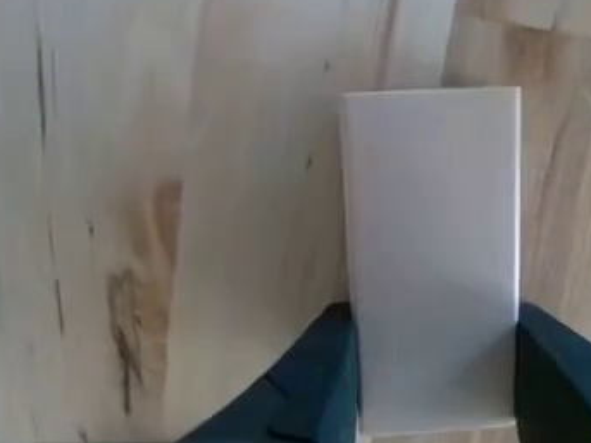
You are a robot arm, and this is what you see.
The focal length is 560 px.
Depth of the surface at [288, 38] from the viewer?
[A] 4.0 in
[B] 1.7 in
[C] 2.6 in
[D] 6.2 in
[A]
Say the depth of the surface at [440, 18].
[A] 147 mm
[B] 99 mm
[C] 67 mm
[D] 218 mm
[B]
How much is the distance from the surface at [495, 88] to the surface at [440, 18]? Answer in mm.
19 mm
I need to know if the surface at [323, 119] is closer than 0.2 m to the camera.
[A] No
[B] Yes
[B]
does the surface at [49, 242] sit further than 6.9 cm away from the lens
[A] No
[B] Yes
[B]
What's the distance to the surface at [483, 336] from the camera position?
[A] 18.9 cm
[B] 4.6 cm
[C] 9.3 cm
[C]
